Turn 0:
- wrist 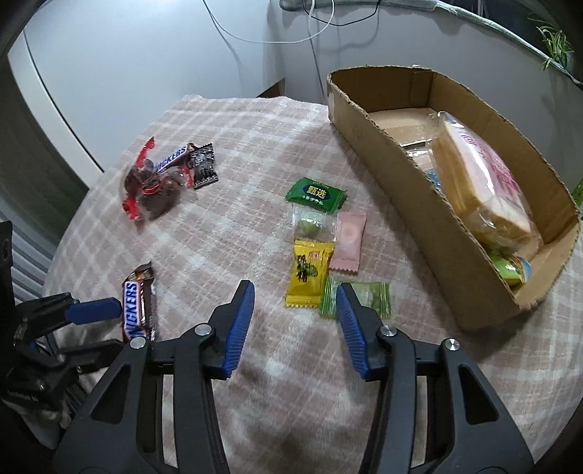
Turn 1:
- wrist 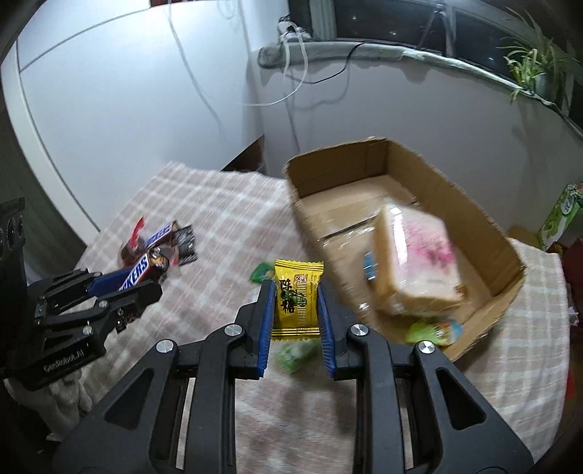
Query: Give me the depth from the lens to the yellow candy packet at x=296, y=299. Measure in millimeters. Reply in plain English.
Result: 116 millimeters from the camera.
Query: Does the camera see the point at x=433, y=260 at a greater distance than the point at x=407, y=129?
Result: no
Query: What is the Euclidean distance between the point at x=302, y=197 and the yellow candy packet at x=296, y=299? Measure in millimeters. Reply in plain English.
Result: roughly 199 millimeters
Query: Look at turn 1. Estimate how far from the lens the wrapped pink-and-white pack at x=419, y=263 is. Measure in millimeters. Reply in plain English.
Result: Estimated at 155 millimeters.
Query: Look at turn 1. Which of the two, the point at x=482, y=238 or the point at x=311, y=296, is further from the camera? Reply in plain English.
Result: It's the point at x=482, y=238.
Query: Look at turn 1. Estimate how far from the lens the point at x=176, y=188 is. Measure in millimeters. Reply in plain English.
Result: Somewhere near 366 millimeters.
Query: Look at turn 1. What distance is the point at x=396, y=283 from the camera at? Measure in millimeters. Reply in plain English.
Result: About 151 millimeters from the camera.
